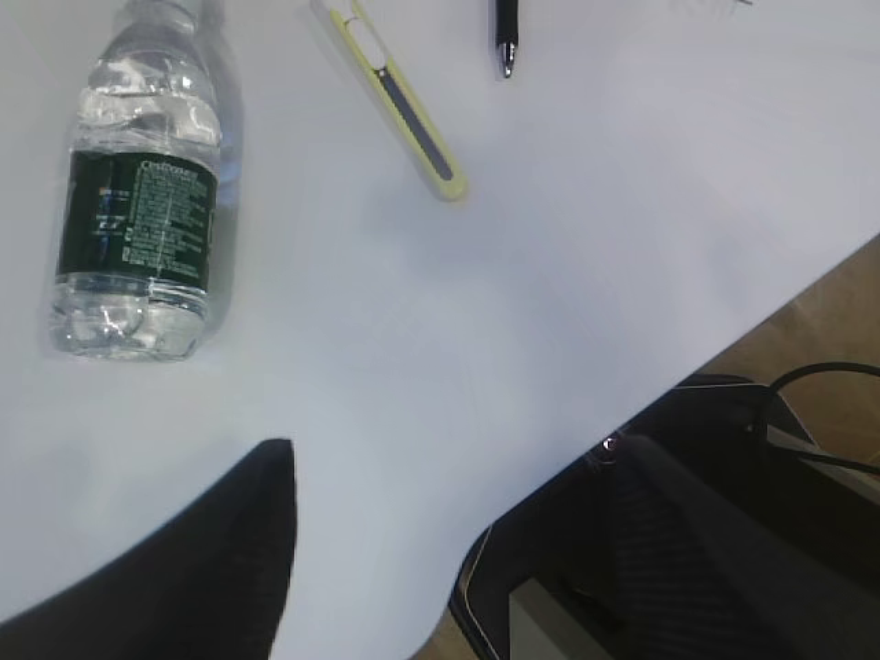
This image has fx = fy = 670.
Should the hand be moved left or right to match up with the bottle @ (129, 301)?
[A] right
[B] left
[B]
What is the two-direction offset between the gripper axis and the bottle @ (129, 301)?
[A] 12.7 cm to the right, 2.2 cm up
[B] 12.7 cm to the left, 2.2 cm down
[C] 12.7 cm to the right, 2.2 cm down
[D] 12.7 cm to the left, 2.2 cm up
[B]
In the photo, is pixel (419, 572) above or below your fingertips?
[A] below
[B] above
[A]
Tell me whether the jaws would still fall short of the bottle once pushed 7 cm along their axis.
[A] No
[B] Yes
[B]
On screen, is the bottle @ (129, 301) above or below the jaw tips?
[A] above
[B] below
[A]
